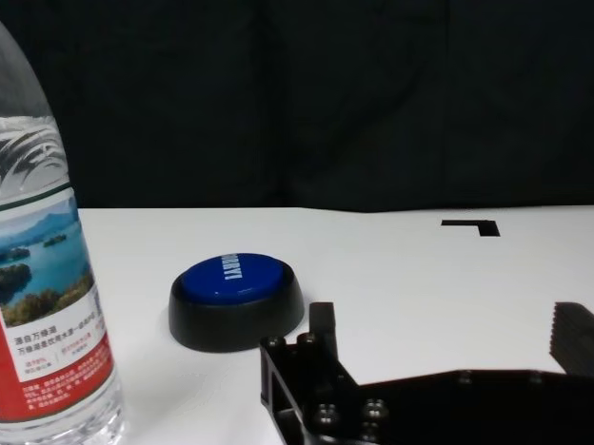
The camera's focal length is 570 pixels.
<question>I'm checking: the surface at (x=477, y=182) further than 40 cm from the camera? Answer yes or no.</question>
<answer>Yes</answer>
<question>Give me the range from the camera to the button @ (x=234, y=299). (in centimetres) A rough figure will do.</question>
<answer>~34 cm</answer>
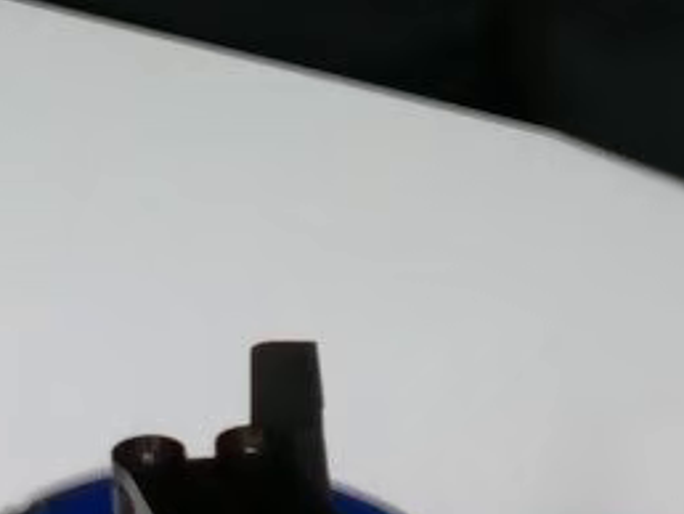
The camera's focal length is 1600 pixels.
<question>I'm checking: the surface at (x=285, y=329) further than 40 cm from the camera? Answer yes or no.</question>
<answer>No</answer>
<question>Give me the range from the camera to the surface at (x=210, y=263). (in centimetres) A rough figure will do.</question>
<answer>~34 cm</answer>
